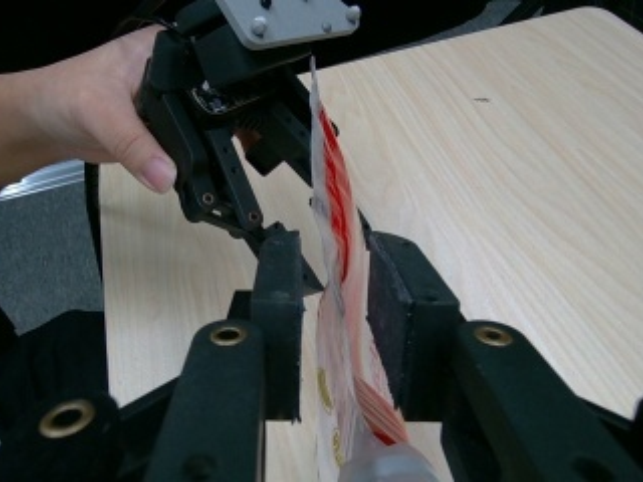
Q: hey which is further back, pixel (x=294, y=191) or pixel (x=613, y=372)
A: pixel (x=294, y=191)
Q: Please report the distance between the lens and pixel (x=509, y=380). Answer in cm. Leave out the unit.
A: 6.2
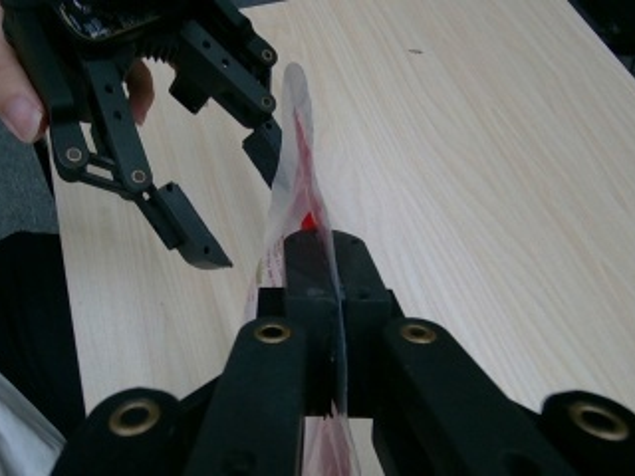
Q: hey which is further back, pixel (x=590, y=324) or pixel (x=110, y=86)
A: pixel (x=590, y=324)
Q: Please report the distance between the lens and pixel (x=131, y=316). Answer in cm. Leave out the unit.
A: 31.7
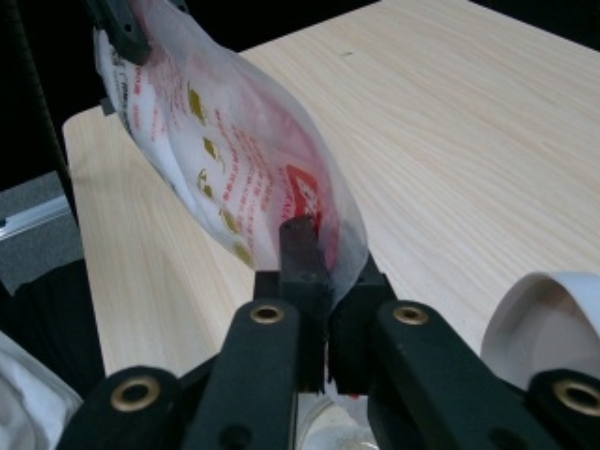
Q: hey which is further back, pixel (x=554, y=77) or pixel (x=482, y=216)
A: pixel (x=554, y=77)
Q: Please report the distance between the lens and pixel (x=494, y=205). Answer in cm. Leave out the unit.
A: 35.1
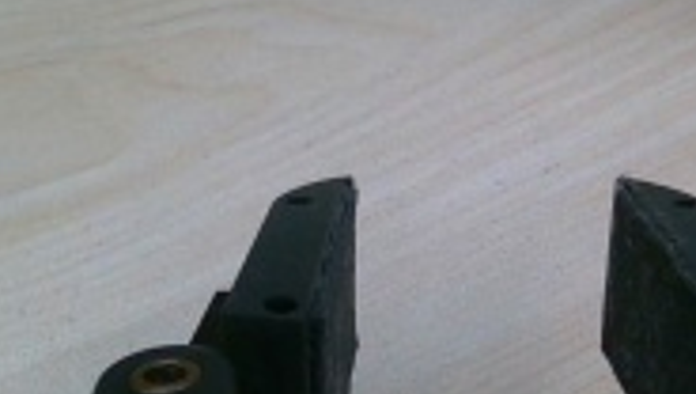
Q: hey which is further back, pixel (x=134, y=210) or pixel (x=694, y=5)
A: pixel (x=694, y=5)
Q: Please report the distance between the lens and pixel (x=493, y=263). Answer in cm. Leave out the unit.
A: 15.3
